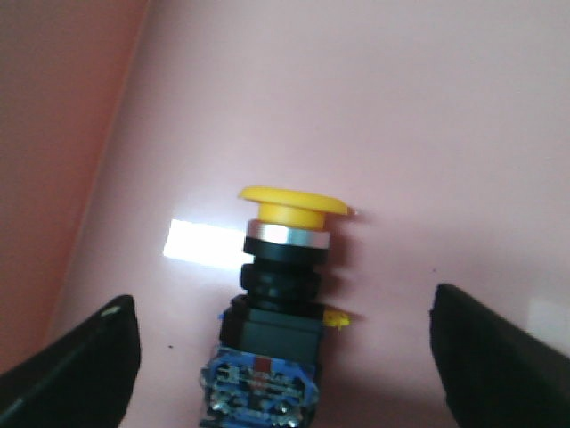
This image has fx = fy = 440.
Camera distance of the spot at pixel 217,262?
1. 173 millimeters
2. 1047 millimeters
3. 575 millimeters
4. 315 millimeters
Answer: 1
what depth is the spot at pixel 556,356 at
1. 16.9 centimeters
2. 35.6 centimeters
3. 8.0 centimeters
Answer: 3
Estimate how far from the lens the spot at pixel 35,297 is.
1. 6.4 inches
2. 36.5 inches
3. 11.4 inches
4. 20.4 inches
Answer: 1
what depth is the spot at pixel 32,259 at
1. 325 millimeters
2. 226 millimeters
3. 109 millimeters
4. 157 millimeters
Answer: 4
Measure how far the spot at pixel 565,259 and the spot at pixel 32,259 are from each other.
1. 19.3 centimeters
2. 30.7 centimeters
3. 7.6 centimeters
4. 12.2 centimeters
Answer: 1
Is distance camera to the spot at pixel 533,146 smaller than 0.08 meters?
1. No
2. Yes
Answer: 1
